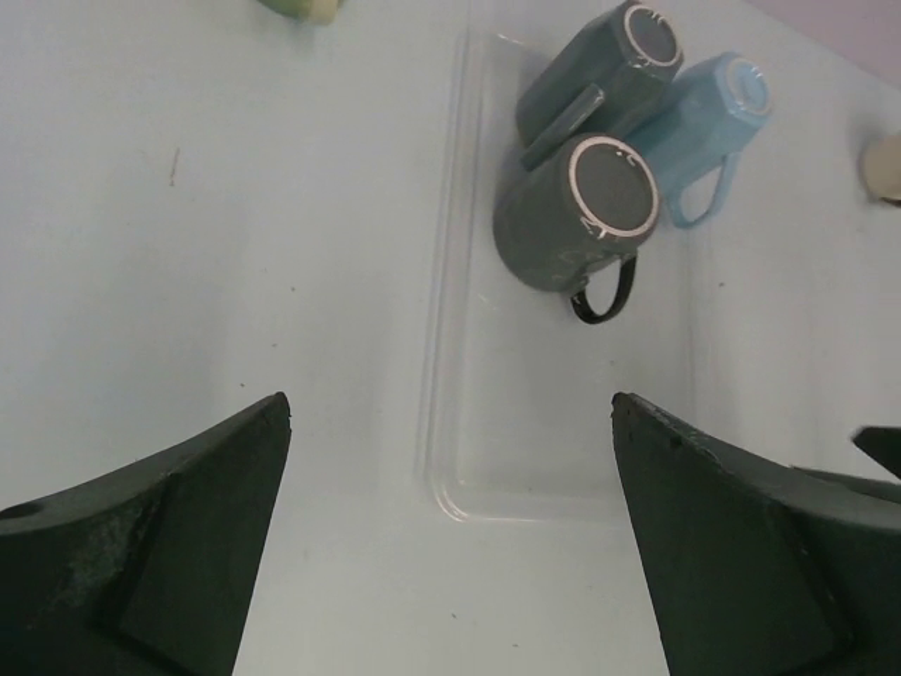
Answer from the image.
the mug at (x=580, y=214) lateral offset relative to the gripper: Right: 81 millimetres
jaw tips to the mug at (x=580, y=214) forward along the gripper's axis: 197 millimetres
